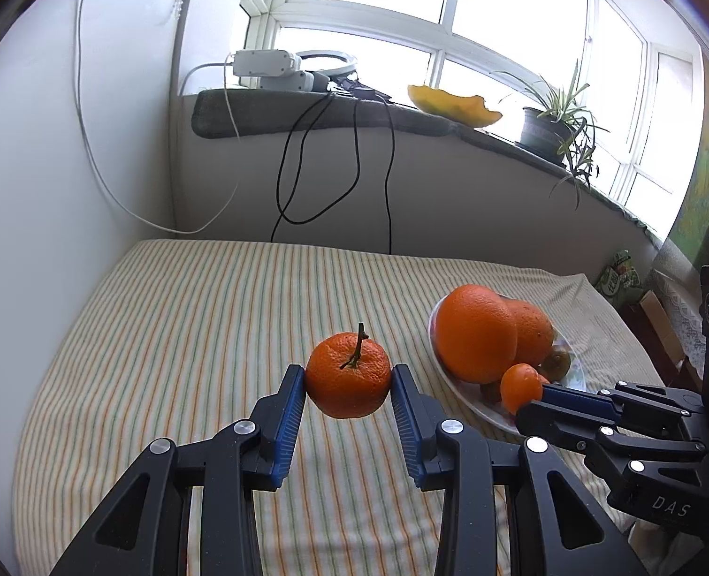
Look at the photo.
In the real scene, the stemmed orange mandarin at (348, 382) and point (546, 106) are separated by 0.750 m, point to point.
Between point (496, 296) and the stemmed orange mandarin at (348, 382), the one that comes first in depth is the stemmed orange mandarin at (348, 382).
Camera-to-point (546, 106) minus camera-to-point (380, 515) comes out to 0.333 m.
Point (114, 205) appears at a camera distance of 0.253 m.
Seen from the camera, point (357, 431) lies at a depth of 0.183 m.
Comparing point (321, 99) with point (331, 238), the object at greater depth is point (331, 238).
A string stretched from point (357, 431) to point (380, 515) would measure 0.063 m.
